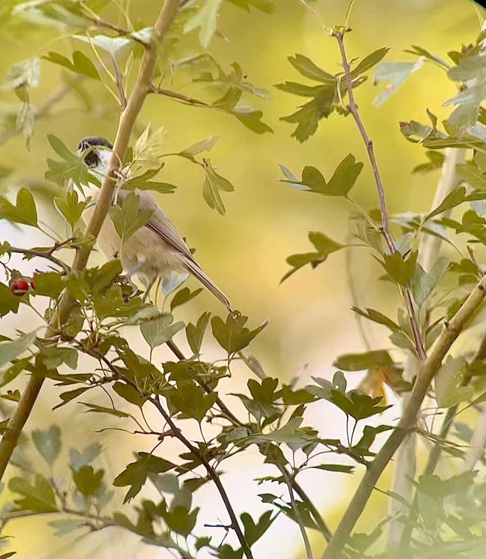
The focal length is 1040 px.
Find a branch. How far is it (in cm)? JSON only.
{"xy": [410, 368], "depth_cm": 59.5}
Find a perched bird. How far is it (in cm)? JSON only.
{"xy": [146, 240], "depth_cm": 62.2}
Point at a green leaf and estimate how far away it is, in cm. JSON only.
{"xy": [335, 181], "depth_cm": 48.9}
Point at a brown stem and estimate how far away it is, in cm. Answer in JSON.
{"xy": [379, 187], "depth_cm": 50.1}
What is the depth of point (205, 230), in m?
0.663
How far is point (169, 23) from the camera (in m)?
0.459
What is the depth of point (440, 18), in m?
0.645
